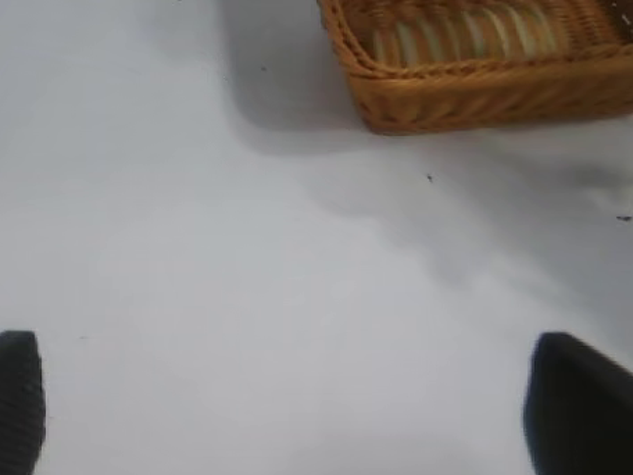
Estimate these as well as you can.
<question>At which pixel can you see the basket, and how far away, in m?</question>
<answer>(x=505, y=93), 0.405 m</answer>
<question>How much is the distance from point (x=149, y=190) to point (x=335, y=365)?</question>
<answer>0.149 m</answer>
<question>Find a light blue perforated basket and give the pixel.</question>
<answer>I can't see the light blue perforated basket here.</answer>
